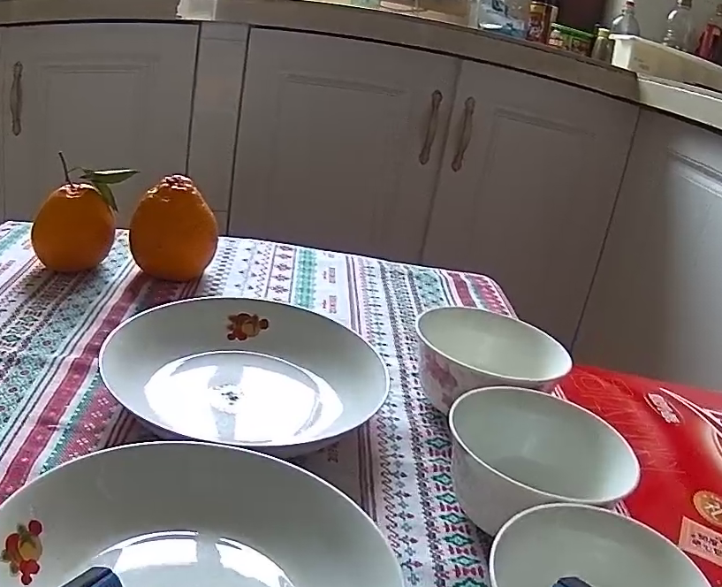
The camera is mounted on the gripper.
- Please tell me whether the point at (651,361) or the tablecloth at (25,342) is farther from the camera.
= point at (651,361)
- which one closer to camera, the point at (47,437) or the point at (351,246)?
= point at (47,437)
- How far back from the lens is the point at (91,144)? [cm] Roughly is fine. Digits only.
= 114
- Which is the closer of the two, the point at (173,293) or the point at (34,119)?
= point at (173,293)
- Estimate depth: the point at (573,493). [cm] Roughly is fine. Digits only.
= 35
